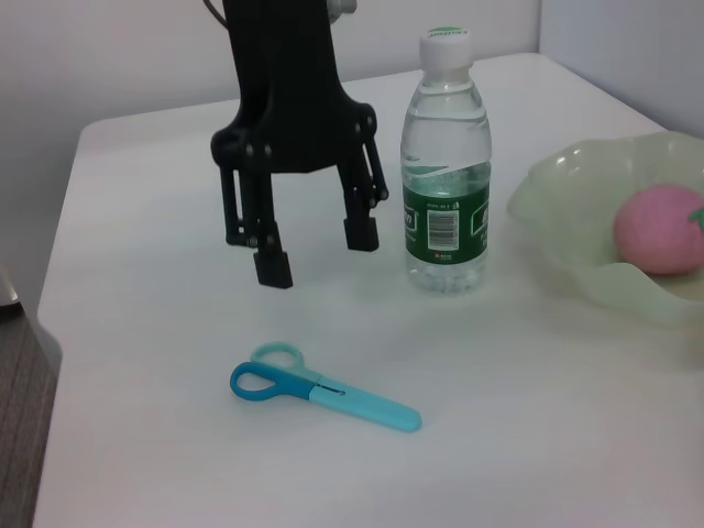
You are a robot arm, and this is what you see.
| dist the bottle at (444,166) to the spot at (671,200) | 16 cm |
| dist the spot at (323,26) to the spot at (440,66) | 9 cm |
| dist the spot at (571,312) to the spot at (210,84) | 59 cm |
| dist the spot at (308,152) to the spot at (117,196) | 36 cm |
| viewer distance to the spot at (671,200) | 45 cm |
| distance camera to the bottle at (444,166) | 42 cm |
